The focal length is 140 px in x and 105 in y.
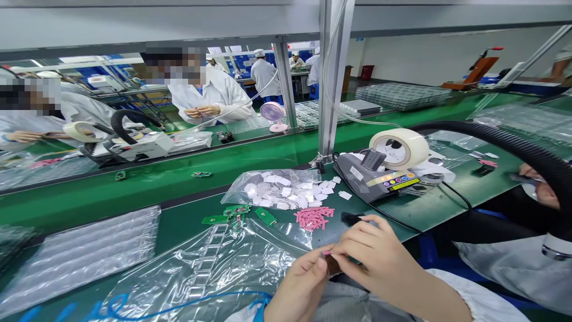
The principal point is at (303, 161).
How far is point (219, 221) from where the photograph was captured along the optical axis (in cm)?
38.7

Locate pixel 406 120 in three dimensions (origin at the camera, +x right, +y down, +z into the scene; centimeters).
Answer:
(78.2, -41.8, 107.6)

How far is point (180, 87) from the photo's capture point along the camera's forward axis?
2.861 ft

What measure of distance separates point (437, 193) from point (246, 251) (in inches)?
22.78

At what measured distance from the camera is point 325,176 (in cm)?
50.7

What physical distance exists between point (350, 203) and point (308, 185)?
0.14 metres

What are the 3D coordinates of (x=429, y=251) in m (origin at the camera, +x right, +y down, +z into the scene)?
(0.692, 0.660, 0.771)

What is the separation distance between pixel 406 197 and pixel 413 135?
275mm

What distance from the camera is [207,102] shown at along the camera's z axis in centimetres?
91.8

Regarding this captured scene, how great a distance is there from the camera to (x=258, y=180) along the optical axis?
475 mm

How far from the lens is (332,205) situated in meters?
0.41

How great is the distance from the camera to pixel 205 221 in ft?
1.28

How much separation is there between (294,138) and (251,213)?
0.58 meters

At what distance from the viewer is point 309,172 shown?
0.49 metres

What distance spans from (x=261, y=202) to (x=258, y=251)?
0.15 meters

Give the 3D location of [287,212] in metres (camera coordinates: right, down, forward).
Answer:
(-0.044, 0.191, 0.402)

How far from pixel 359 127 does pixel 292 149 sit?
1.444 ft

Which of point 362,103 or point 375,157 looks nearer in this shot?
point 375,157

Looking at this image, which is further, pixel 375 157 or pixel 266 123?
pixel 266 123

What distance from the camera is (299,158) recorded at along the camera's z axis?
3.293ft
